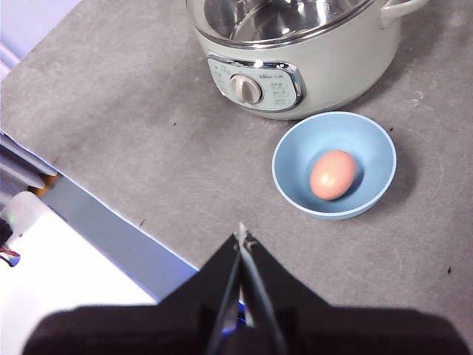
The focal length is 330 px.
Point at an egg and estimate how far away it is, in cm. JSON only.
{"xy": [334, 171], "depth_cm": 34.4}
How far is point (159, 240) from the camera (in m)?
0.416
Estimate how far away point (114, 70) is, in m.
0.613
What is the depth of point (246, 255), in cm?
10.9
